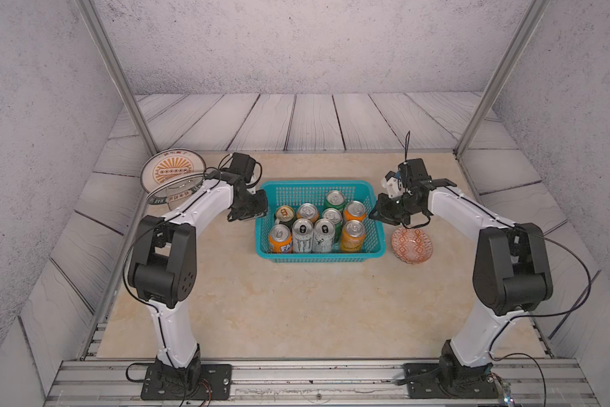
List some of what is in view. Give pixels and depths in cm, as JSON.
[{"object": "aluminium mounting rail", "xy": [251, 383], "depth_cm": 75.7}]
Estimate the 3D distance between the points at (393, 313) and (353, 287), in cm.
11.8
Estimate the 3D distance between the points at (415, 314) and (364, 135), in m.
0.633
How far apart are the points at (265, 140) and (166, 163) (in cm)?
38.4
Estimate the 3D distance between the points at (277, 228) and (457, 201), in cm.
45.6
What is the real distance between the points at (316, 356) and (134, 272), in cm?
50.1
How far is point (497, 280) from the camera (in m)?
0.491
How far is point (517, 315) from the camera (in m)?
0.526
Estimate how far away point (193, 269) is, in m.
0.547
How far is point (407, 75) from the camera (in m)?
1.024
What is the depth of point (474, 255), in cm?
53.1
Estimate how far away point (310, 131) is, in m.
1.198
